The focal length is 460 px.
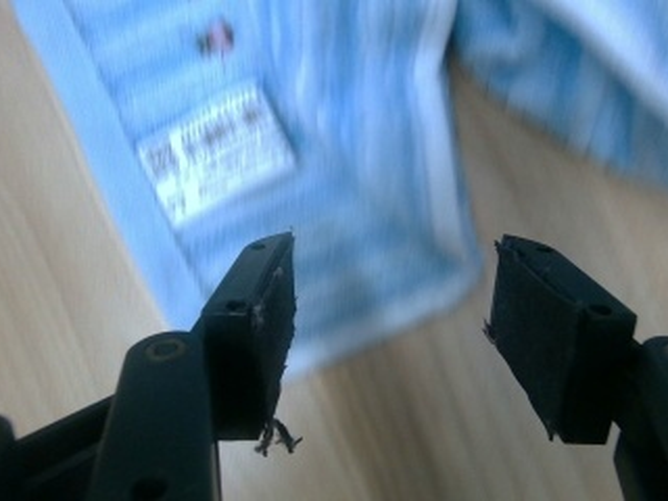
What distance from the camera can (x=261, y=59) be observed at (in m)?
0.137

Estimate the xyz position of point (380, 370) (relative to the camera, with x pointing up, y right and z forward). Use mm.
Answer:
(-37, 15, 139)

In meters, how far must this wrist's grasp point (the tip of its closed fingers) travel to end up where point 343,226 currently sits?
0.031

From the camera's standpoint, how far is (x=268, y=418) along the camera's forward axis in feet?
0.259

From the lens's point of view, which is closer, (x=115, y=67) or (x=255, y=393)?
(x=255, y=393)

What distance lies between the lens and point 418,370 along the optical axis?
0.456ft

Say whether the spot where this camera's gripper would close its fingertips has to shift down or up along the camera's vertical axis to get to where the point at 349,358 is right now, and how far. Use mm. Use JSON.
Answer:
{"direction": "down", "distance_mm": 26}

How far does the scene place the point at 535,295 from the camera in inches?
3.17

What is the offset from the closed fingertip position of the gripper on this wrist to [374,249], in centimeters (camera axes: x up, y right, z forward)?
(0.7, 0.0, 2.6)

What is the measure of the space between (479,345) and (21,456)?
117 mm

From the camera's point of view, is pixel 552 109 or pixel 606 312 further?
pixel 552 109

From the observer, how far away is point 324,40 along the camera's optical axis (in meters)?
0.136

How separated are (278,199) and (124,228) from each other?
0.046 meters

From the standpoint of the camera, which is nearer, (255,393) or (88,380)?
(255,393)

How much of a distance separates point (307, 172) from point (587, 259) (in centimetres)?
9.2

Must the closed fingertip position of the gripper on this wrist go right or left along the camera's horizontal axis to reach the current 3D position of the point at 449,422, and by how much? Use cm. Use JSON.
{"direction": "right", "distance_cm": 2.3}

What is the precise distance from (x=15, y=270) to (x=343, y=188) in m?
0.100

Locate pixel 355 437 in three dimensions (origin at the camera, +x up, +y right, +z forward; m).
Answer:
(-0.057, 0.007, 0.139)

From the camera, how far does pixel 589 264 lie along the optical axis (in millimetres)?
140

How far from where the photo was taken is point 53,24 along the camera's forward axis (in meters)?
0.136

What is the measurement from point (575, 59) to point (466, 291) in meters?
0.077

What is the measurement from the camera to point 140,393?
0.062 metres

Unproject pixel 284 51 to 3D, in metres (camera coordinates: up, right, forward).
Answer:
(0.060, -0.015, 0.137)

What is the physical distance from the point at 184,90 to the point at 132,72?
0.053 feet

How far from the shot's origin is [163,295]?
137 mm
